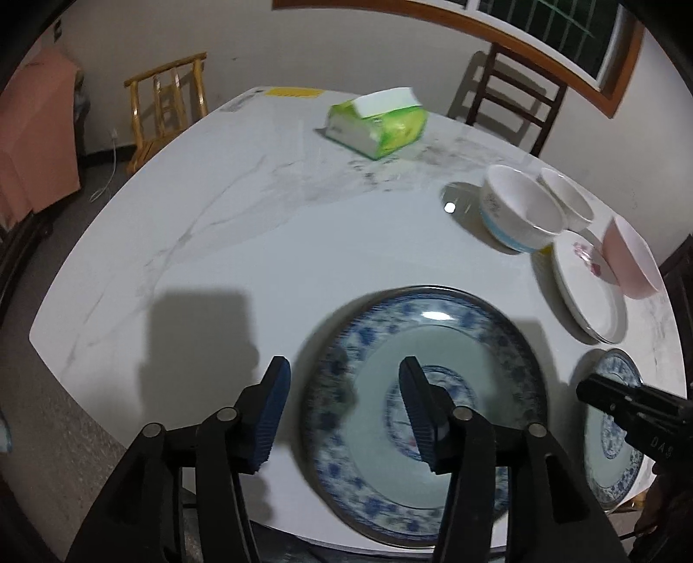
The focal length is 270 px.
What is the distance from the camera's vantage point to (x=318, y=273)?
0.228m

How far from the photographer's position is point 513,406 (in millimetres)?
174

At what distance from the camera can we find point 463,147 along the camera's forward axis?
1.306 ft

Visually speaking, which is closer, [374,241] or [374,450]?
[374,450]

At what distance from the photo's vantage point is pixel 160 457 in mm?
54

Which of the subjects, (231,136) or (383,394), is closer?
(383,394)

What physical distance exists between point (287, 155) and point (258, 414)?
335 millimetres

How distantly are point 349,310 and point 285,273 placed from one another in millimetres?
64

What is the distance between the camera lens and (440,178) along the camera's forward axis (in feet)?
1.069

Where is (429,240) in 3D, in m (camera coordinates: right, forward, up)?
(0.087, 0.261, 0.056)

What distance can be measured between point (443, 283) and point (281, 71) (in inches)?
46.29

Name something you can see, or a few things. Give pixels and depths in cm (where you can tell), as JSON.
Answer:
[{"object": "pink bowl", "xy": [633, 264]}, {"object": "large blue floral plate", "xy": [459, 347], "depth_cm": 19.7}, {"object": "blue band", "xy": [506, 237]}, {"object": "green tissue pack", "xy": [377, 124], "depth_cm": 29.1}, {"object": "white marble table", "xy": [217, 243], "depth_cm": 23.6}, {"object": "smaller white bowl", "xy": [568, 197]}]

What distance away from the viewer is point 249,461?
0.065 metres

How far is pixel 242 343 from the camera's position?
19.1 cm

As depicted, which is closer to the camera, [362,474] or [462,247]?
[362,474]

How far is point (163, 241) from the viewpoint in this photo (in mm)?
233

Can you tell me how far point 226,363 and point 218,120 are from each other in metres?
0.460

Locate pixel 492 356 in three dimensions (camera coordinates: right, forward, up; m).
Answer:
(0.123, 0.194, -0.052)
